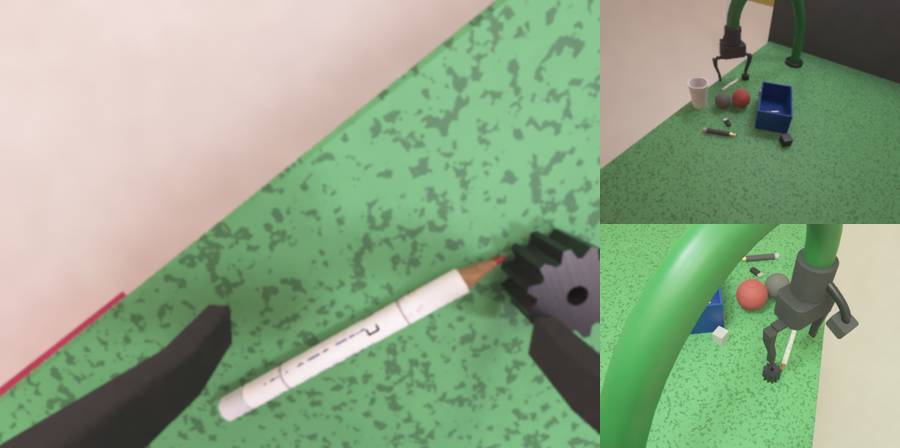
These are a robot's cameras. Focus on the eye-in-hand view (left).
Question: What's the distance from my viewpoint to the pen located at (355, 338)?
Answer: ~136 millimetres

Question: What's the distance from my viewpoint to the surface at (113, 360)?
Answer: ~159 millimetres

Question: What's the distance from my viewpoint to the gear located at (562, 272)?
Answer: ~109 millimetres

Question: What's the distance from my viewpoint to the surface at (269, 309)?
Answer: ~147 millimetres

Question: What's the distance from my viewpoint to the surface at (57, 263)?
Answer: ~1160 millimetres

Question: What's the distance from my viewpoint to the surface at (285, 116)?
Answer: ~989 millimetres

